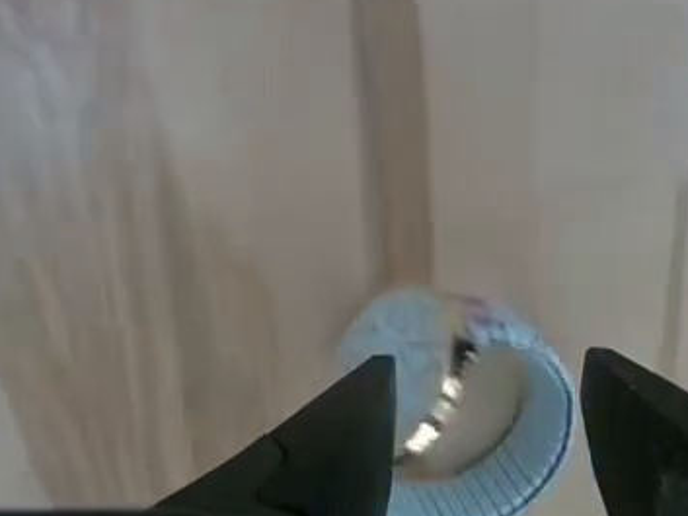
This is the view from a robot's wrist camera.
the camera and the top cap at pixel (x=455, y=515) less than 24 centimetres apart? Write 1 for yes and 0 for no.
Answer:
1
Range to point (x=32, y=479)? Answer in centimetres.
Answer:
16.8 centimetres
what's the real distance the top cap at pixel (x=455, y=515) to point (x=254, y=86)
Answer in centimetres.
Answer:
11.6 centimetres
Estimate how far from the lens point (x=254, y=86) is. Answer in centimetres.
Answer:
14.7 centimetres
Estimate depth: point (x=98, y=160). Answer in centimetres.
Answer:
14.8 centimetres
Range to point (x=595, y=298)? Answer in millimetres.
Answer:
171 millimetres
